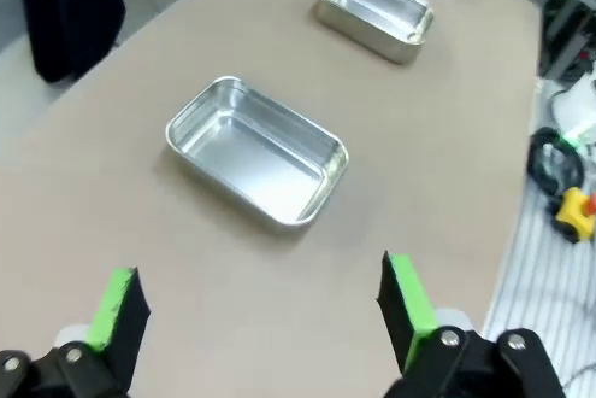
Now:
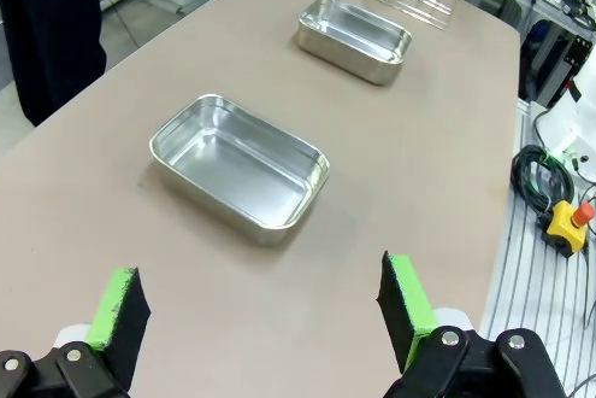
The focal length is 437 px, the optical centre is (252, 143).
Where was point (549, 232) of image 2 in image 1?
[558, 218]
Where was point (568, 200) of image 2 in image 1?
[579, 186]
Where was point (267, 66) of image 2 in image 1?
[286, 41]
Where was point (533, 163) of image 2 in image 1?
[547, 145]
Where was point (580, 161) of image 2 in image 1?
[594, 146]
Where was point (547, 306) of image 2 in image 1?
[550, 293]
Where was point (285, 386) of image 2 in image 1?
[296, 377]
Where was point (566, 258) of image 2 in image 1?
[573, 245]
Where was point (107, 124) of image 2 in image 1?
[121, 104]
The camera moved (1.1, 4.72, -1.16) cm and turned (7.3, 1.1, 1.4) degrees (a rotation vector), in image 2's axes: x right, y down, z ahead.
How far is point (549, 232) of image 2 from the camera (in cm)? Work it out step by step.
In image 1: (558, 218)
Lens distortion: too large to triangulate
Depth by eye ≈ 67.1 cm
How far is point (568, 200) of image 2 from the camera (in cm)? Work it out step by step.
In image 1: (579, 186)
Lens distortion: too large to triangulate
Depth by eye ≈ 73.6 cm
